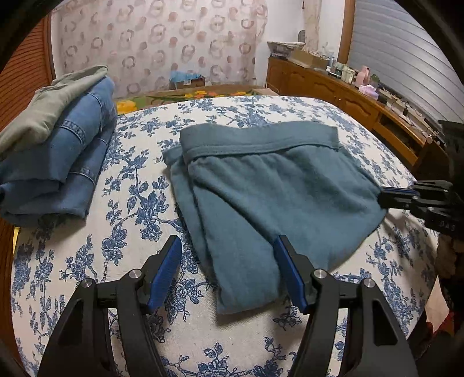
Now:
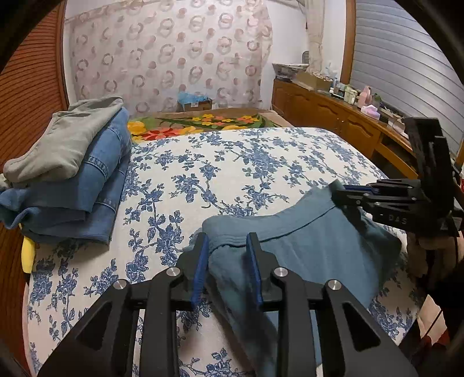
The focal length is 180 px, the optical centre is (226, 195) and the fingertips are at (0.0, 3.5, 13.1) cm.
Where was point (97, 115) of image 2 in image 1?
[78, 81]
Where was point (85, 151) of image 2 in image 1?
[59, 114]
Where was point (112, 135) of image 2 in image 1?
[92, 100]
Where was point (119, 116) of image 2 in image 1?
[102, 83]
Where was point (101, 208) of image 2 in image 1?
[77, 179]
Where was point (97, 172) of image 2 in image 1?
[73, 137]
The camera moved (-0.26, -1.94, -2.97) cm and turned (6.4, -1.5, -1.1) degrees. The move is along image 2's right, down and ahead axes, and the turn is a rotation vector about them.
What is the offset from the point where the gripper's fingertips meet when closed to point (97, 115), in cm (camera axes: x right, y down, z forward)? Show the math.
Same point in image 1: (78, 81)
Lens distortion: too large to triangulate
Estimated depth ≈ 17.7 cm
Right of the camera ≈ -17.3 cm
Down from the camera ≈ -10.8 cm
From the fingertips = (right, down, depth) − fingertips = (-17.3, -10.8, 17.7) − (0.0, 3.5, 13.1) = (-17.3, -14.3, 4.6) cm
Between the fingers? no
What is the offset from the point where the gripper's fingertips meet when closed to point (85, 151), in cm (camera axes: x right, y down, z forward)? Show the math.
Same point in image 1: (59, 114)
Lens distortion: too large to triangulate
Estimated depth ≈ 13.3 cm
Right of the camera ≈ -14.0 cm
Down from the camera ≈ -4.3 cm
From the fingertips = (right, down, depth) − fingertips = (-14.0, -4.3, 13.3) − (0.0, 3.5, 13.1) = (-14.0, -7.8, 0.2) cm
Between the fingers? no
